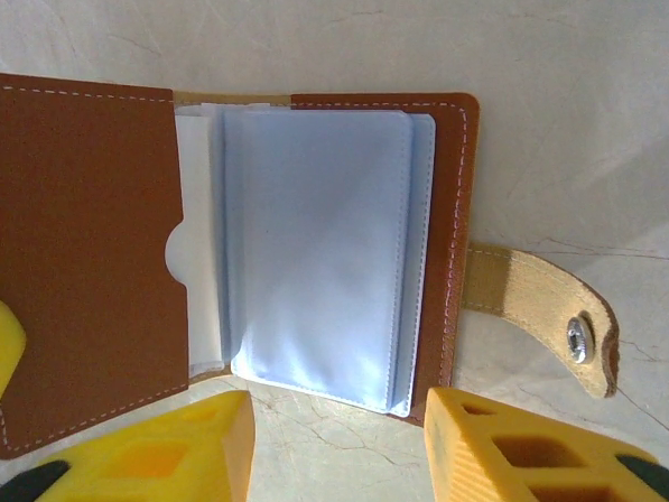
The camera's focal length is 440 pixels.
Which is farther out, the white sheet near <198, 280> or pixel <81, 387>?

the white sheet near <198, 280>

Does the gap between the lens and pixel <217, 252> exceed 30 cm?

no

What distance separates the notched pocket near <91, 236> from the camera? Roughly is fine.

about 13 cm

